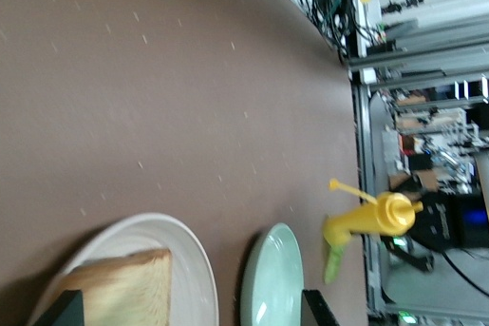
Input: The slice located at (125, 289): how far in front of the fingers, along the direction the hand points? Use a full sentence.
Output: The fingertips would draw level with the slice located at (125, 289) after a forward move of 4.9 cm.
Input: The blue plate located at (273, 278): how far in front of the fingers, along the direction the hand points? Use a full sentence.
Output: The fingertips would draw level with the blue plate located at (273, 278) after a forward move of 34.8 cm.
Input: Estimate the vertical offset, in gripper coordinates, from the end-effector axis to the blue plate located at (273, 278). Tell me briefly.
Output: You'd move 14.0 cm down.
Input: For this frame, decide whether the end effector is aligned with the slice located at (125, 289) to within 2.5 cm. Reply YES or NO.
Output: NO.
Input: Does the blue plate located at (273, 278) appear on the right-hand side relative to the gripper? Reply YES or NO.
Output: YES.
